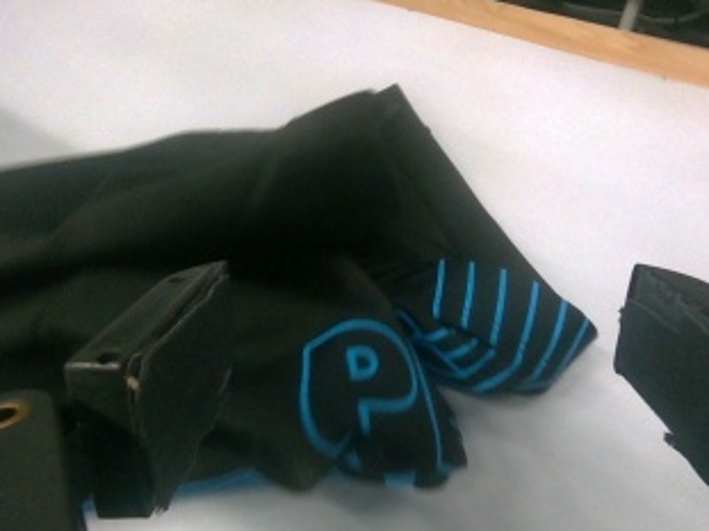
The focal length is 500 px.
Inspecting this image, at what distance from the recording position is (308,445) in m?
0.14

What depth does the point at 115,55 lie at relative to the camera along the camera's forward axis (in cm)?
37.8

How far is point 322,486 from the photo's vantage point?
0.17 meters

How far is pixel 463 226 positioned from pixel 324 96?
15.7cm

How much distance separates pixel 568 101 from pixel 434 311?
0.653 feet

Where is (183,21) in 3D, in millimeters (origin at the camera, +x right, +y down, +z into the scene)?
(-140, -201, 411)

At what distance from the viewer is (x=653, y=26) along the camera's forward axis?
155.7 centimetres

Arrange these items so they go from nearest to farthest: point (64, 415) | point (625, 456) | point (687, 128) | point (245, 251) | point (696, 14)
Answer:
point (64, 415) < point (625, 456) < point (245, 251) < point (687, 128) < point (696, 14)

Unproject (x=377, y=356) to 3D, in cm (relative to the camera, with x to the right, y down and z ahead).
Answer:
(0.7, 2.8, 15.2)

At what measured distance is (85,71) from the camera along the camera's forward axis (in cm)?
36.5

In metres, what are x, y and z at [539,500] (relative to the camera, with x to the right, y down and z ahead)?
(0.061, 0.077, 0.160)

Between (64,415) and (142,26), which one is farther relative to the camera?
(142,26)

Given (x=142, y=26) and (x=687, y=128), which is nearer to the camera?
(x=687, y=128)

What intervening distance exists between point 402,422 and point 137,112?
0.28m

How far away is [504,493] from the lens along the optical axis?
16.2 centimetres

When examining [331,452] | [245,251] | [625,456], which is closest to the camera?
[331,452]

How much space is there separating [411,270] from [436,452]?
80mm

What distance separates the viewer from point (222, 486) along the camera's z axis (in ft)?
0.56

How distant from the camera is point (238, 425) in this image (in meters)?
0.14

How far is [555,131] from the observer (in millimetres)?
286

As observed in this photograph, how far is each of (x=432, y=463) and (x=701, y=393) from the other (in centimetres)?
8.3

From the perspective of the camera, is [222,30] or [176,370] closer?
[176,370]

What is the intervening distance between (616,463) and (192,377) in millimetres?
153
